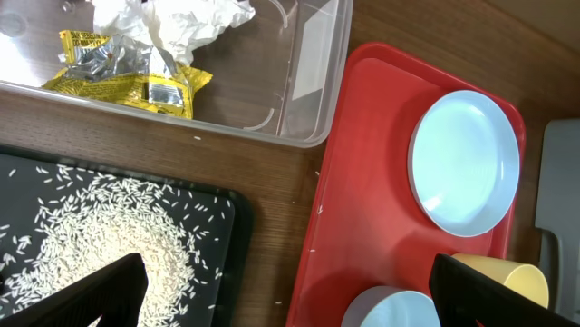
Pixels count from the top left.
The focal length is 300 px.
**Question:** left shift needed to align gripper with the black tray at pixel (23,187)? Yes or no?
**Answer:** yes

**Question:** find the forward offset of the black tray at pixel (23,187) from the fingertips along the gripper's pointing direction
**Answer:** 5 inches

